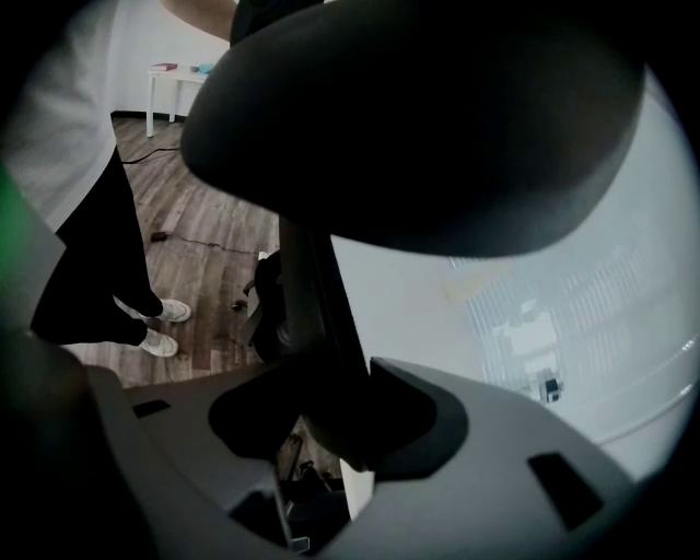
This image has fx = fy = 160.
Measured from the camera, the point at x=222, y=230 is 1.04 m away.
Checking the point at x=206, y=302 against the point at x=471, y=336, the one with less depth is the point at x=471, y=336.
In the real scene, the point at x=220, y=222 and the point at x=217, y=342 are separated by 0.87 m, point to point.
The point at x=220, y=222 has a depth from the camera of 1.05 m.
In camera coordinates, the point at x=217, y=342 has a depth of 0.76 m.
